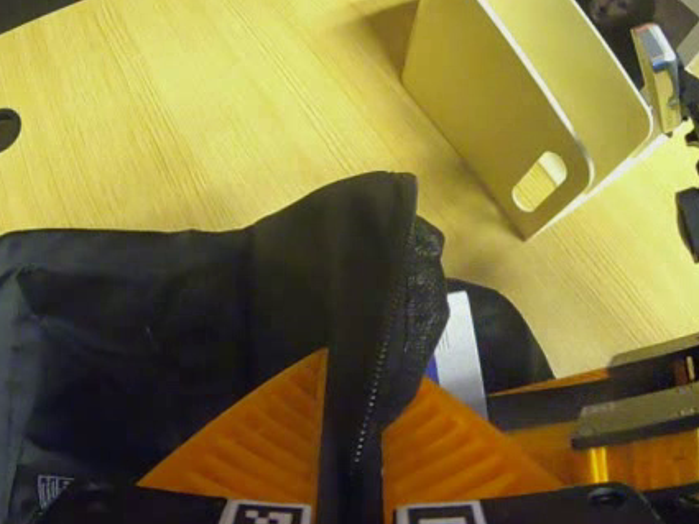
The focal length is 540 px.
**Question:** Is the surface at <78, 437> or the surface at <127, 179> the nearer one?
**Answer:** The surface at <78, 437>

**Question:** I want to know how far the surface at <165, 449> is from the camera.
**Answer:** 31.8 cm

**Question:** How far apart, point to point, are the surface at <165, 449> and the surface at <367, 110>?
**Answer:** 38.3 cm

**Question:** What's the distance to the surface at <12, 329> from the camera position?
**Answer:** 31.9 cm

